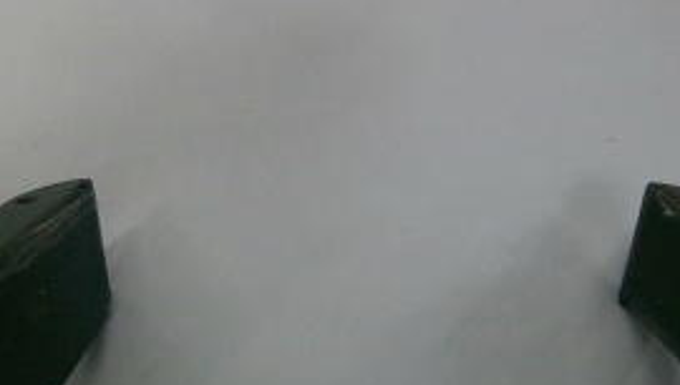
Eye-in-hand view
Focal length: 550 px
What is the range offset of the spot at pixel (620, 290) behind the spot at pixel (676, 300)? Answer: 0.021m
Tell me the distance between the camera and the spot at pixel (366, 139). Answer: 0.112m
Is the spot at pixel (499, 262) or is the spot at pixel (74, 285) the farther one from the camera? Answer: the spot at pixel (499, 262)
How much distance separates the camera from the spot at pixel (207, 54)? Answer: 0.120m
